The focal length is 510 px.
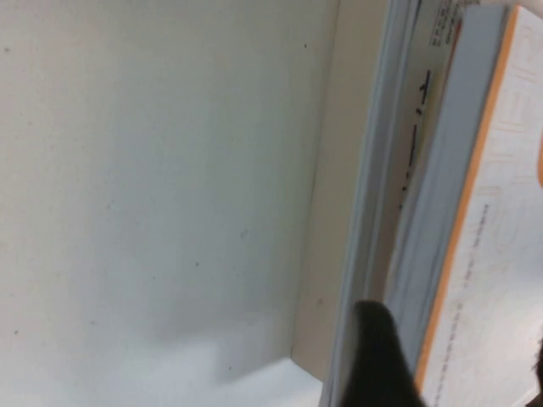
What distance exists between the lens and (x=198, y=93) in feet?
0.653

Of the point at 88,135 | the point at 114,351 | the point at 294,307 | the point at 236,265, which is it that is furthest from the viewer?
the point at 294,307

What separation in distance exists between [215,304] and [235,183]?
5.4cm

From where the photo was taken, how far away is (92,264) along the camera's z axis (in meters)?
0.182

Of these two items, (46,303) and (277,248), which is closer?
(46,303)

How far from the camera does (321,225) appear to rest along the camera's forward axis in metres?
0.251

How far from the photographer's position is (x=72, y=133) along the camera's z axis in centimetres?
16.9

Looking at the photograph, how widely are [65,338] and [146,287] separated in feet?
0.110

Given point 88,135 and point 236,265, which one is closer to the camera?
point 88,135

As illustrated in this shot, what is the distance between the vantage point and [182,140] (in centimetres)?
19.8

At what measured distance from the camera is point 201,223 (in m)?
0.211

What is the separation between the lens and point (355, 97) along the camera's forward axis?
231mm

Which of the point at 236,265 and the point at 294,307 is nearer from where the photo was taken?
the point at 236,265

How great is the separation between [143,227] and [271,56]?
9.1 cm

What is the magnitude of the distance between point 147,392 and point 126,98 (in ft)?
0.380

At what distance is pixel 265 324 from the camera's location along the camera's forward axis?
0.248m

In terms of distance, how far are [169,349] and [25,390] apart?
5.6cm

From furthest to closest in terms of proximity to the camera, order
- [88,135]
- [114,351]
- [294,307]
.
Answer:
[294,307]
[114,351]
[88,135]

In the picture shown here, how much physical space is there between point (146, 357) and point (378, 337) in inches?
5.31

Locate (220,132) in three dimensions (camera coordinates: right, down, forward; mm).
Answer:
(-20, -32, 209)

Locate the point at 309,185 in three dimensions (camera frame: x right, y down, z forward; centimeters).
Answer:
(2.0, -1.3, 25.2)

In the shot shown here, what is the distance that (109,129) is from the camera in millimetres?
177

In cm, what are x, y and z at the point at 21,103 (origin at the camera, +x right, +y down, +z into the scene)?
(-7.5, -3.3, 15.7)
